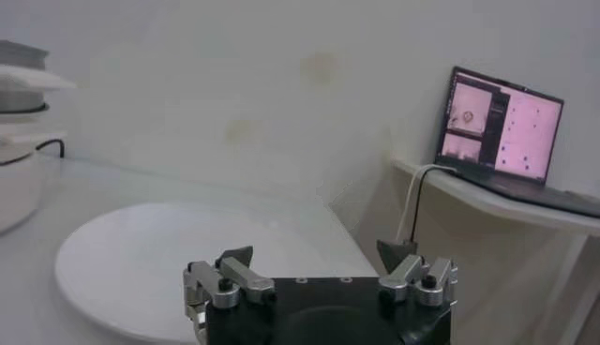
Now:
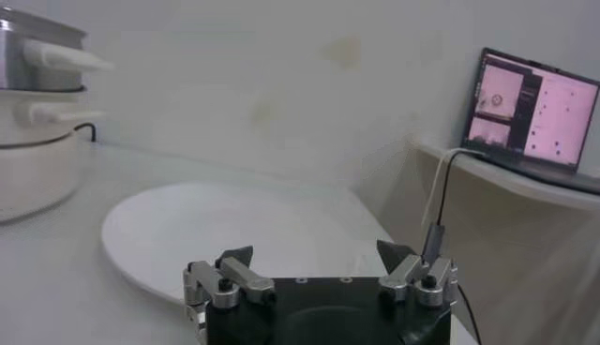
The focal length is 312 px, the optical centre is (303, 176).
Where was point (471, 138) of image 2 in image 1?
[443, 153]
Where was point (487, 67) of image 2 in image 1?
[458, 84]
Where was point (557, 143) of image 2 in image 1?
[526, 158]
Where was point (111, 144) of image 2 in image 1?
[79, 160]
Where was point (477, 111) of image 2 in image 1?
[449, 127]
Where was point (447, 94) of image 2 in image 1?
[420, 110]
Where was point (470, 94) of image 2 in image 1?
[442, 110]
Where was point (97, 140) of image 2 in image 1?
[65, 155]
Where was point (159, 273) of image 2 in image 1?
[116, 301]
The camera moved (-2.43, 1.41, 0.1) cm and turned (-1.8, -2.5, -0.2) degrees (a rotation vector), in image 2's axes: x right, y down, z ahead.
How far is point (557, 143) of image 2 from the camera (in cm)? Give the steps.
Match in image 1: (526, 158)
Lens distortion: small
With the camera's turn undone = (526, 158) rotated by (1.8, 2.5, 0.2) degrees = (548, 148)
Disparity in x = 548 − 557 = -9 px, too small to triangulate
Depth by eye ≈ 81.1 cm
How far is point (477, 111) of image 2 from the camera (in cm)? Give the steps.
Match in image 1: (449, 127)
Lens distortion: small
With the camera's turn undone = (449, 127) rotated by (1.8, 2.5, 0.2) degrees = (467, 116)
Disparity in x = 467 − 477 = -10 px
Pixels from centre = 467 − 303 = 164 px
Depth = (focal length × move right − pixels from centre × move ahead) ÷ disparity = (312 × (-2.43) − 164 × 0.1) ÷ (-10) = (-758.16 − 16.4) ÷ (-10) = -774.56 ÷ (-10) = 77.5 cm
